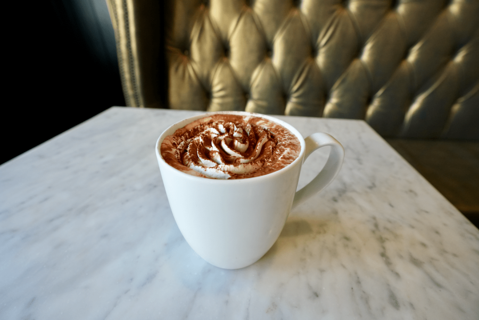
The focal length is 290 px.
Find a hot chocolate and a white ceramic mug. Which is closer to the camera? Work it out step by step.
Hot chocolate: pixel (230, 146), depth ~ 19.3 cm
White ceramic mug: pixel (242, 201), depth ~ 15.3 cm
Compare the depths: 15.3 < 19.3
Answer: white ceramic mug
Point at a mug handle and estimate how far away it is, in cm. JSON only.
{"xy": [325, 170], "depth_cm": 19.8}
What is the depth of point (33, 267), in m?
0.193
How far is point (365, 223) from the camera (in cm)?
23.2
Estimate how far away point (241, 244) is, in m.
0.172
